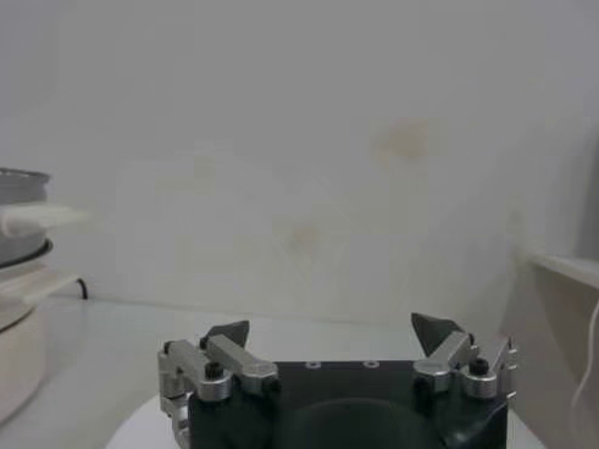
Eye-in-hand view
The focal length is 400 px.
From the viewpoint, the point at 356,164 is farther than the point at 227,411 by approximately 524 mm.
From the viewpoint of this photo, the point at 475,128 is 654 mm away.
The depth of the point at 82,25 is 669 mm.
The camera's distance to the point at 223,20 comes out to 649 mm.
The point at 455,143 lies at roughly 657 mm from the camera.
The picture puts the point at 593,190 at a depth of 667 mm.
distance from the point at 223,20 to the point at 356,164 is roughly 313 mm
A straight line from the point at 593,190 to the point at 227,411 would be 758 mm long.
